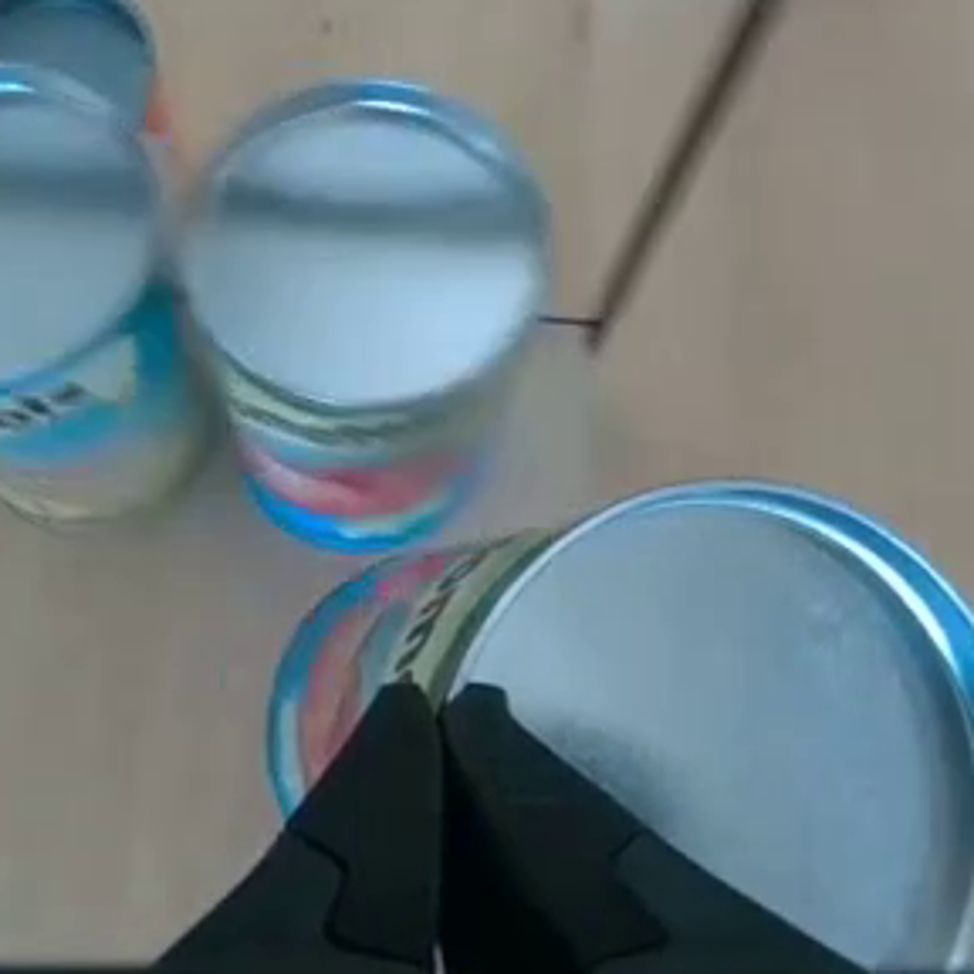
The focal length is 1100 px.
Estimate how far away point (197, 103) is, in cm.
37.4
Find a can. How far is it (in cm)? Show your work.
Position in the image: (360, 241)
Endpoints: (215, 362), (546, 254)
Apparent size = √((546 − 215)² + (362 − 254)²) = 348 px
Actual size ≈ 6.4 cm
Distance = focal length × actual size ÷ apparent size = 1100 × 6.4 ÷ 348 = 20.2 cm
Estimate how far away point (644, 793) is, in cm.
11.5
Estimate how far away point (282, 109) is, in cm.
21.1
